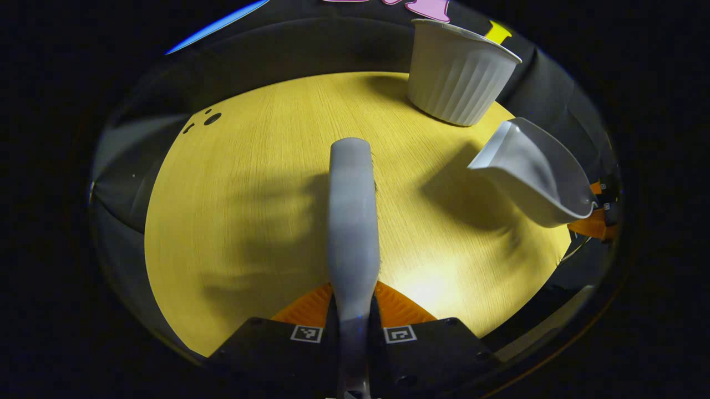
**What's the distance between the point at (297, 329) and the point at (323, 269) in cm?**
~8.2 cm

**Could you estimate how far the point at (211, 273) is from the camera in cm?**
~13.1 cm

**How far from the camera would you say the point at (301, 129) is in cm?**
~20.9 cm

